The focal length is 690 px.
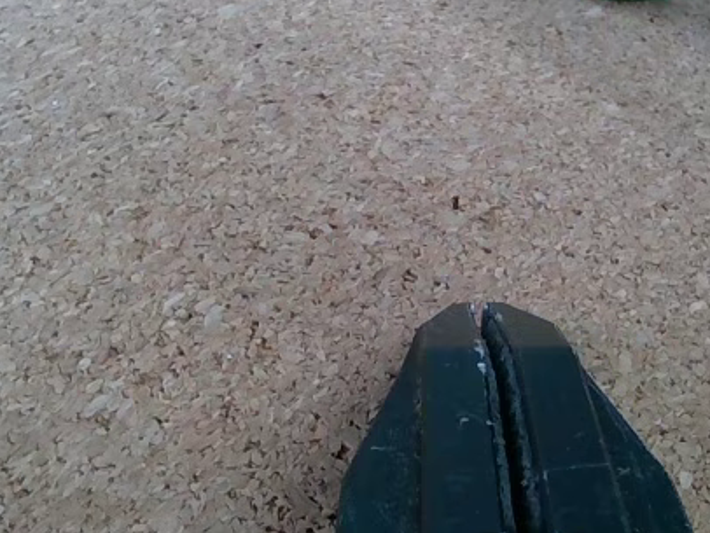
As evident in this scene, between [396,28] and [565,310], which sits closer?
[565,310]

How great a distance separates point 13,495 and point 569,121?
0.376 feet

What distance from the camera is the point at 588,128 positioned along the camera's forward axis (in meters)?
0.133

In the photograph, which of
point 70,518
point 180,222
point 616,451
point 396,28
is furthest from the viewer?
point 396,28

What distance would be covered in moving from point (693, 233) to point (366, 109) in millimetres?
66

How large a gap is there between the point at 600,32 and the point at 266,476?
0.123 meters

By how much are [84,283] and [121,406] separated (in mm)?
22

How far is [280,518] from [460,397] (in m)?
0.033

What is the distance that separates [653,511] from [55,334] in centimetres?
8.4

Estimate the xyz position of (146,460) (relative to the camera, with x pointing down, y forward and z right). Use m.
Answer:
(0.026, 0.094, -0.028)

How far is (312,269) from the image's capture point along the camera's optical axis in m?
0.111

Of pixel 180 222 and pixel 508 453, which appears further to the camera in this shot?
pixel 180 222

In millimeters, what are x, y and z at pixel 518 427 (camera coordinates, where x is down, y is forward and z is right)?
(16, 68, 17)

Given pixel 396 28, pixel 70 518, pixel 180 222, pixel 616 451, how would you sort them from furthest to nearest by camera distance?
1. pixel 396 28
2. pixel 180 222
3. pixel 70 518
4. pixel 616 451

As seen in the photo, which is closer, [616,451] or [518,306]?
[616,451]

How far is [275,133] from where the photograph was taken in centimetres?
13.0

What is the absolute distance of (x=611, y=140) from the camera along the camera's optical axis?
0.428ft

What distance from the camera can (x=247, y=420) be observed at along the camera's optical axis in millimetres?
98

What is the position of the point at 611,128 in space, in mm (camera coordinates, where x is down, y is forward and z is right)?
(-27, 132, 51)

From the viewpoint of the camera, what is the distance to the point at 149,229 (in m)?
0.115

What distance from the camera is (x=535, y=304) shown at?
4.30 inches

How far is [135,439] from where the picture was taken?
9.6 cm

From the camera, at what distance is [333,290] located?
0.109 meters
